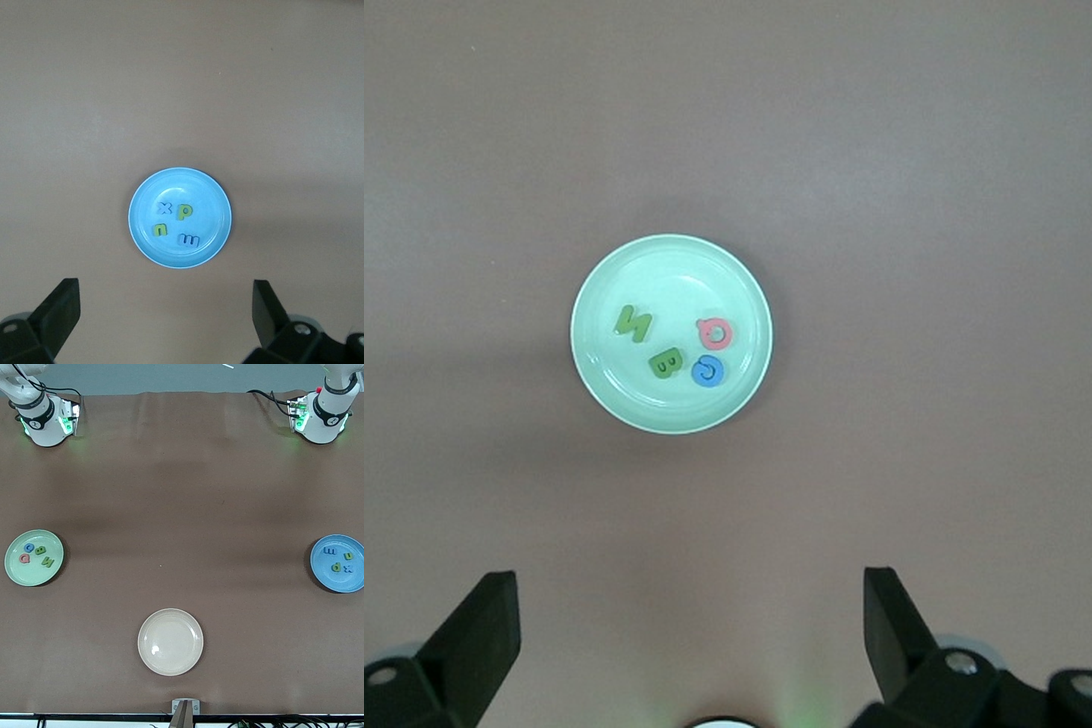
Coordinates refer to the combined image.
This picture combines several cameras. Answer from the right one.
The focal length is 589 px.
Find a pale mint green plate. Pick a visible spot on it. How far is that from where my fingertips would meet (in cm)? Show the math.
Where the fingertips would meet: at (691, 579), depth: about 16.4 cm
Pale mint green plate: at (659, 282), depth: about 58.8 cm
Forward = object depth - fingertip depth = 58.8 - 16.4 = 42.4 cm
Right of the fingertips: about -6.0 cm
Down from the fingertips: about -14.3 cm
Straight-line distance = sqrt(forward^2 + right^2 + down^2) = sqrt(42.4^2 + (-6.0)^2 + (-14.3)^2) = 45.1 cm
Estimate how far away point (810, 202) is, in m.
0.57
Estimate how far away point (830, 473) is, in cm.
62.7
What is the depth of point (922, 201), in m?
0.57
